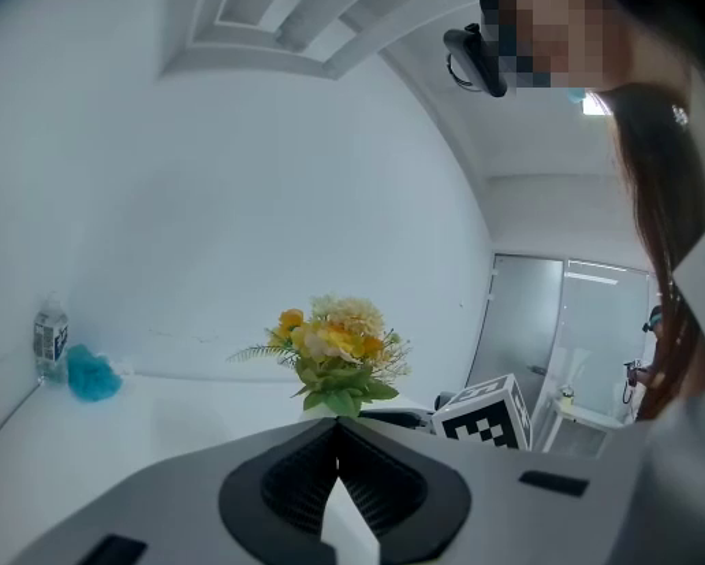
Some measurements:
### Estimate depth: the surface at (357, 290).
34.4 inches

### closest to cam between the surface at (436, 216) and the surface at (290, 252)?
The surface at (290, 252)

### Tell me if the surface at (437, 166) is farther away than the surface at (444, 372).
No

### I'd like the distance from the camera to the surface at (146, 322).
14.8 inches

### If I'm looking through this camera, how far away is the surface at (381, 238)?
37.7 inches

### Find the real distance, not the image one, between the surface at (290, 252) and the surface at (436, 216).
42.1 inches

